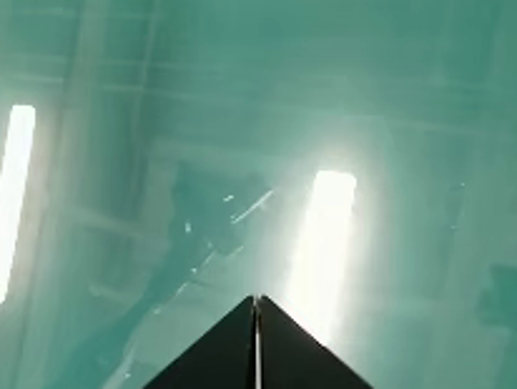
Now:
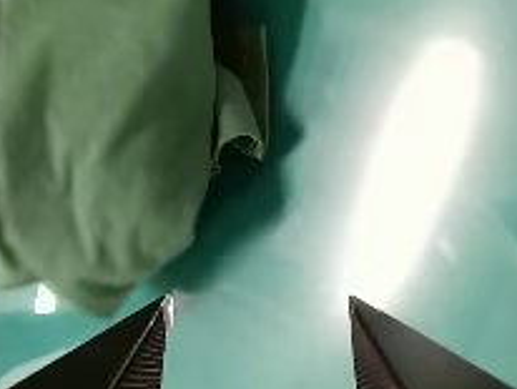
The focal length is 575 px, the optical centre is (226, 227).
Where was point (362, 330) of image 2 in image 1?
on the gripper
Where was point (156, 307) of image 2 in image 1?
on the gripper
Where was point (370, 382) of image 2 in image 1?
on the gripper
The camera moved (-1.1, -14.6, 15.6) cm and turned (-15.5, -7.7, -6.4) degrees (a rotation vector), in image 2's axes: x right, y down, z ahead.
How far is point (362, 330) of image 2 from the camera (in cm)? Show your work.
Match in image 1: it moves with the camera, so can't triangulate
Depth ≈ 15.7 cm
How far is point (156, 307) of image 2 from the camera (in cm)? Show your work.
Match in image 1: it moves with the camera, so can't triangulate
Depth ≈ 15.9 cm
